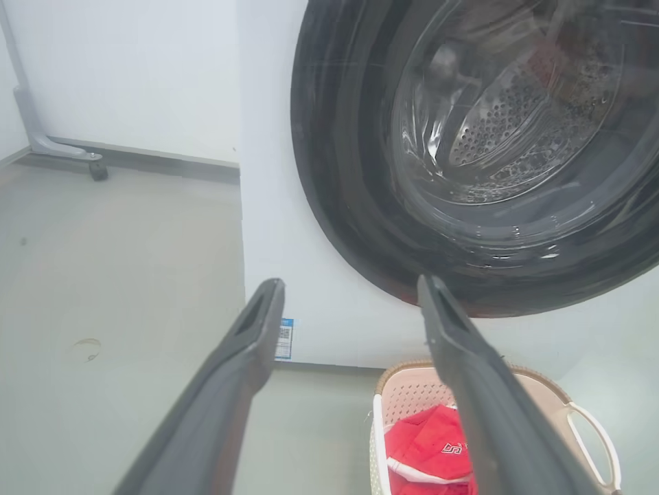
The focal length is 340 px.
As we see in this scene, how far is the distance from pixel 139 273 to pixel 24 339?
8.89 inches

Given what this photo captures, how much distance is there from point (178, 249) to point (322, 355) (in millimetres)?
488

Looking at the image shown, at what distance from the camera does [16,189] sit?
98.9cm

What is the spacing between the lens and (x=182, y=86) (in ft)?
3.286

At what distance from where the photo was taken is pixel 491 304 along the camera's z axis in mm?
399

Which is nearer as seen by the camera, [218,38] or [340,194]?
[340,194]

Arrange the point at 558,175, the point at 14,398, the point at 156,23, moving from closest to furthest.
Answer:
1. the point at 558,175
2. the point at 14,398
3. the point at 156,23

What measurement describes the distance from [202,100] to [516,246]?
3.150ft

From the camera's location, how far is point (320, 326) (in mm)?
522

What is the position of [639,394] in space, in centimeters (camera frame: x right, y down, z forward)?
(65.0, 30.7, 61.9)

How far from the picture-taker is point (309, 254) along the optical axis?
442mm

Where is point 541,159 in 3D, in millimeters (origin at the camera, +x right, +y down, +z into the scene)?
(242, -100, 366)

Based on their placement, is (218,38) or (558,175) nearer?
(558,175)

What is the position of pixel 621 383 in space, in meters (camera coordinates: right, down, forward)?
(0.622, 0.289, 0.637)

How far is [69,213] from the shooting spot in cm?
92.7

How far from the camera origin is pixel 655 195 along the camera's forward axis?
29.9 cm

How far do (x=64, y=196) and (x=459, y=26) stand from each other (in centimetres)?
110.0

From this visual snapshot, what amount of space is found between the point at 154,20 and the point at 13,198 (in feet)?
1.995

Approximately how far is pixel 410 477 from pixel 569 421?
235 millimetres

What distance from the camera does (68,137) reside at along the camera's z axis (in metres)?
1.131

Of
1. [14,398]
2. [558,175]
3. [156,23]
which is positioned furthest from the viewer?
[156,23]

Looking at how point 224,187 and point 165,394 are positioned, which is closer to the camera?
point 165,394

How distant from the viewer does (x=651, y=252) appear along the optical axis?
12.54 inches
